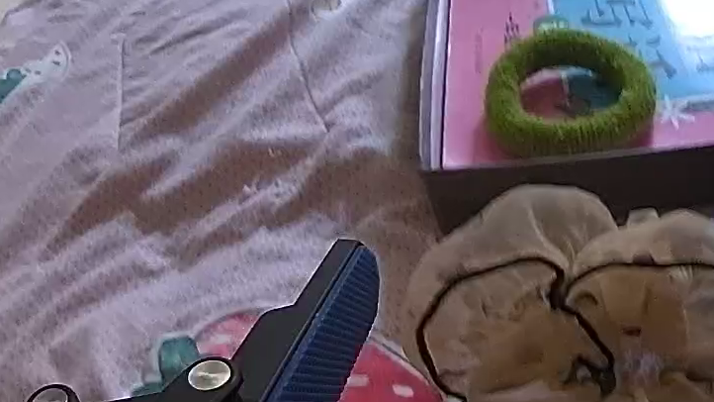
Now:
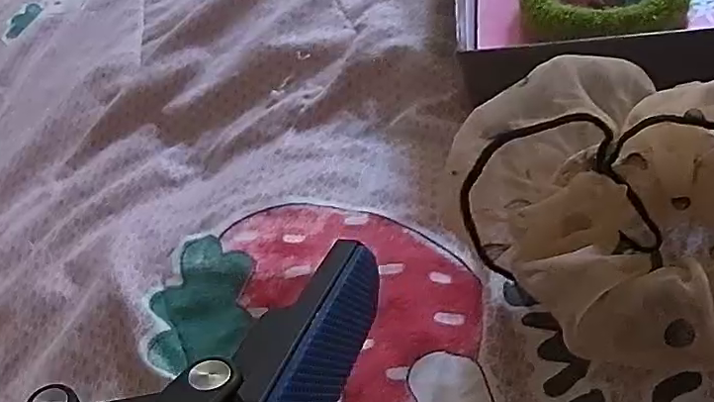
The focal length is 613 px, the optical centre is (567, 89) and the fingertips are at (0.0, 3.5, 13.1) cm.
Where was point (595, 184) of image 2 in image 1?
[547, 320]
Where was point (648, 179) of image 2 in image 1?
[599, 312]
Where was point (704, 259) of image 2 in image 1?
[653, 386]
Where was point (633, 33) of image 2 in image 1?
[594, 151]
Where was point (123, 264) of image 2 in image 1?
[104, 359]
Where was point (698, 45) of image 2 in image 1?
[657, 165]
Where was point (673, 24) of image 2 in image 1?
[636, 137]
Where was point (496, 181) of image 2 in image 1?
[452, 316]
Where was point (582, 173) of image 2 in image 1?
[535, 307]
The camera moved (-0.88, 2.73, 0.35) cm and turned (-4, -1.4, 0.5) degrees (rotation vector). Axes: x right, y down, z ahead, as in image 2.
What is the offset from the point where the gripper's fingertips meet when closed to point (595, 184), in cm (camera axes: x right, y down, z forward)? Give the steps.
Same point in image 1: (547, 320)
Lens distortion: too large to triangulate
Depth by eye ≈ 16.0 cm
Right of the camera = (x - centre x) * depth / focal length = (595 - 567) * 16.0 / 613 = 0.7 cm
Down from the camera = (y - centre y) * depth / focal length = (184 - 89) * 16.0 / 613 = 2.5 cm
From the fingertips = (right, down, depth) - fingertips = (0.7, 2.5, 16.0) - (0.0, 3.5, 13.1) = (0.7, -1.0, 2.9) cm
Between the fingers? no
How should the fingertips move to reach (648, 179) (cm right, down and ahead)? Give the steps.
Same point in image 1: (599, 312)
Lens distortion: too large to triangulate
Depth by eye ≈ 16.5 cm
Right of the camera = (x - centre x) * depth / focal length = (648 - 567) * 16.5 / 613 = 2.2 cm
Down from the camera = (y - centre y) * depth / focal length = (179 - 89) * 16.5 / 613 = 2.4 cm
From the fingertips = (right, down, depth) - fingertips = (2.2, 2.4, 16.5) - (0.0, 3.5, 13.1) = (2.2, -1.1, 3.4) cm
Between the fingers? no
